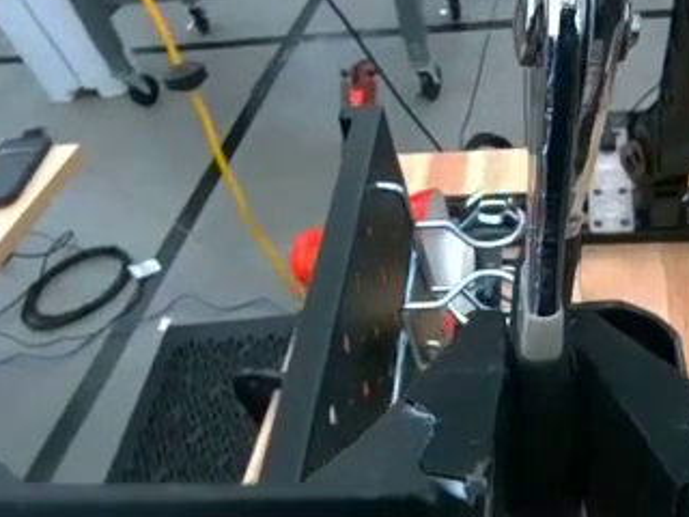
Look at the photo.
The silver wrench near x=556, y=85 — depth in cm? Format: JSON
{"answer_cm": 8}
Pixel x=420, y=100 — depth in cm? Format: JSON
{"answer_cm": 260}
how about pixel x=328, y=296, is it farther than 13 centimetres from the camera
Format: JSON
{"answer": true}
